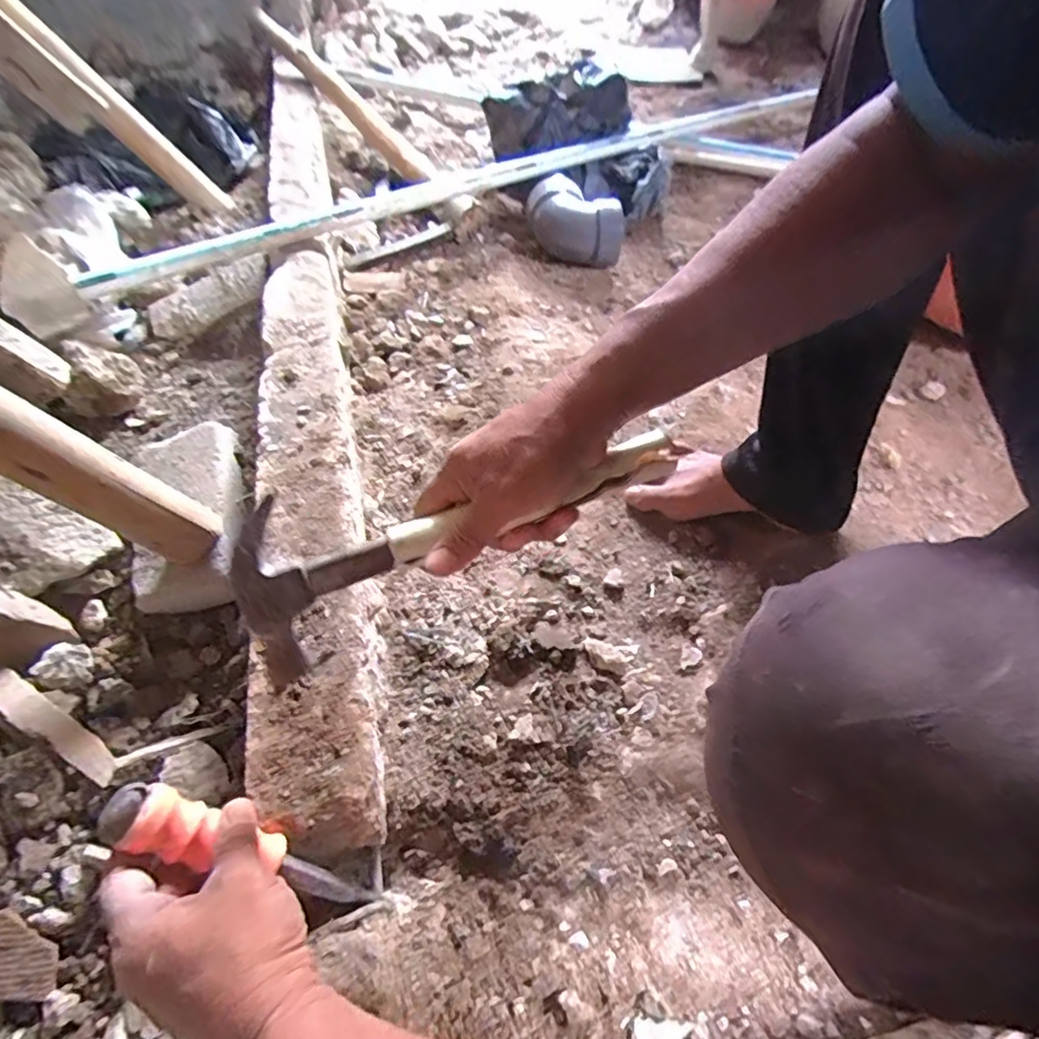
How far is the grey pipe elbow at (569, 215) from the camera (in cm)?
91.6
